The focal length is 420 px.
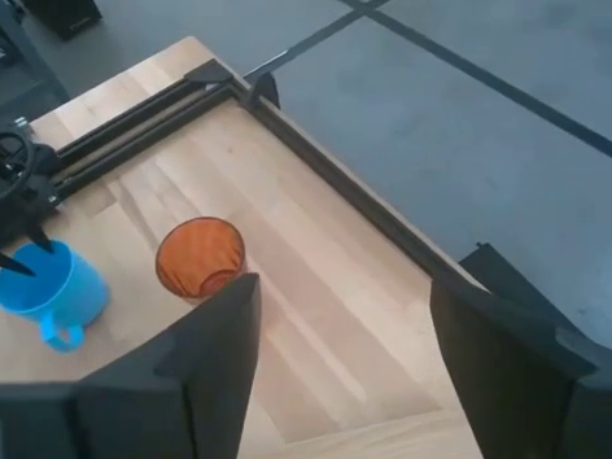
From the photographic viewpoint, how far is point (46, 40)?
2.279m

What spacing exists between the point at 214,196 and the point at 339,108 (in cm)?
139.9

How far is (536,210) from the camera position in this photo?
1.525 m

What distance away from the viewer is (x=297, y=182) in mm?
597

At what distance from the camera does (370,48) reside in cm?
207.5

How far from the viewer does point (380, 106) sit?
1.862 meters

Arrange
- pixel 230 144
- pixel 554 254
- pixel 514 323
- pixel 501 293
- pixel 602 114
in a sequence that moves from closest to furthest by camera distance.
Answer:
pixel 514 323
pixel 230 144
pixel 501 293
pixel 554 254
pixel 602 114

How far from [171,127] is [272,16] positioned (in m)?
1.901

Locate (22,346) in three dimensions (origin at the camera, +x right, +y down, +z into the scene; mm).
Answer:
(-339, 140, 502)

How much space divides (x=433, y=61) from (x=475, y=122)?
1.361 feet

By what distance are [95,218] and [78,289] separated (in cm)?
16.2

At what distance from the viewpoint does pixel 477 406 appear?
0.084 metres

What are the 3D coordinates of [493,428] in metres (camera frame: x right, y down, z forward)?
(0.035, 0.037, 0.079)

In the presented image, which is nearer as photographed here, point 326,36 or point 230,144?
point 230,144

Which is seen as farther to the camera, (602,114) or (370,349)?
(602,114)

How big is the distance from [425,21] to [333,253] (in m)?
2.020

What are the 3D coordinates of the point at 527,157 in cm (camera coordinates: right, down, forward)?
(86.5, -28.2, 165.6)

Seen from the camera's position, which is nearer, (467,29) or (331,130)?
(331,130)

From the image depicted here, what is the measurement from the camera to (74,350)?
19.49 inches

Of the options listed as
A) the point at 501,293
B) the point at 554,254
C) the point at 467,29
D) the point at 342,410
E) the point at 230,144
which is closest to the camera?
the point at 342,410

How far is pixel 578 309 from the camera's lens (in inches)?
51.98

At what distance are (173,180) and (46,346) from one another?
0.267 meters

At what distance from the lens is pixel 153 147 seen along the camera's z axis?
25.74 inches
